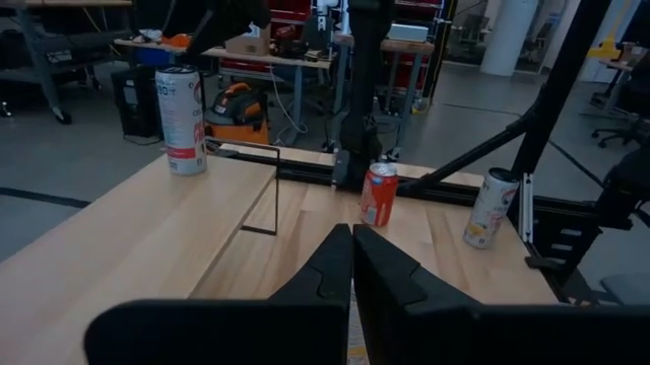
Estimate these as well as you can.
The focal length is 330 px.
**Question:** For the next grasp on the slim can at 177,77, shift left or shift right?
**Answer:** left

**Question:** From the fingertips, how far forward (along the gripper axis) is the slim can at 177,77? Roughly is fine.
**Answer:** 14 in

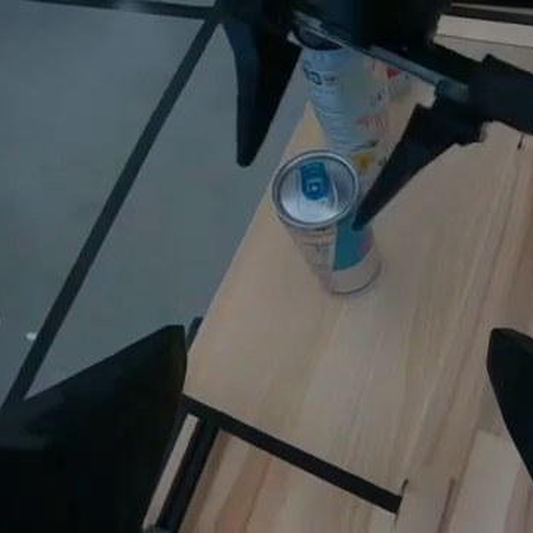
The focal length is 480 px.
**Question:** From the fingertips, how far forward (along the gripper axis) is the pale can at 314,190? Roughly is fine.
**Answer:** 7 in

